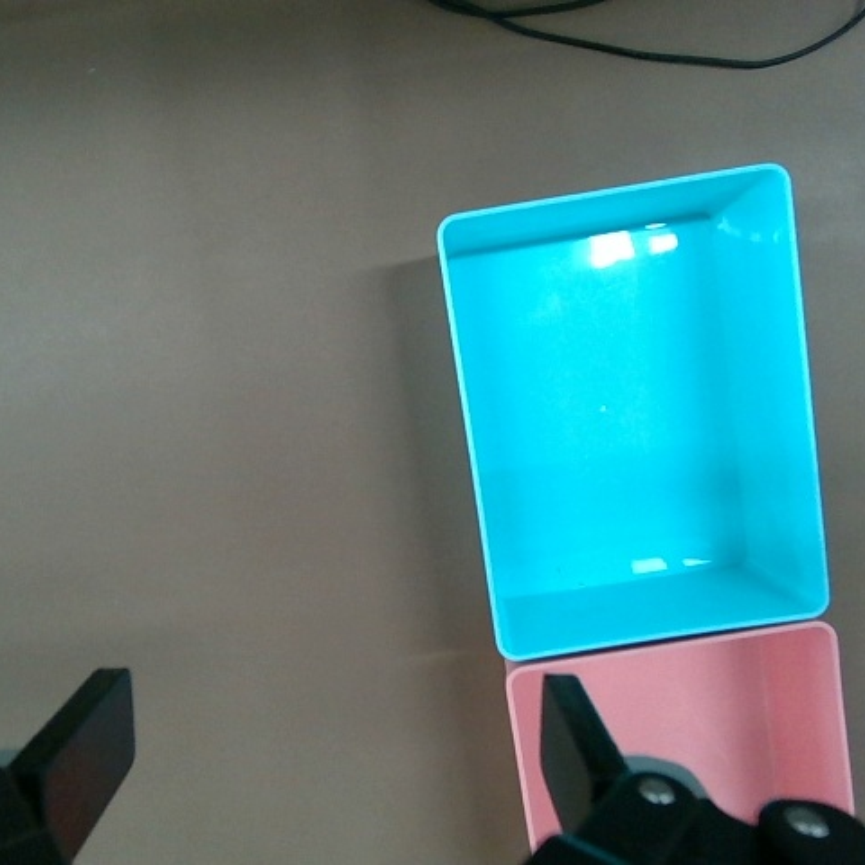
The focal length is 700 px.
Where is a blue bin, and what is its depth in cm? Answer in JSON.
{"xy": [628, 332], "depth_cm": 57.5}
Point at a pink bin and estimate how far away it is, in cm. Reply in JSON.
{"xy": [739, 707], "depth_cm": 60.0}
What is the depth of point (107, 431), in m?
0.594
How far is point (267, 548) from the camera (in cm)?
60.1
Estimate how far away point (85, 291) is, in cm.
58.3
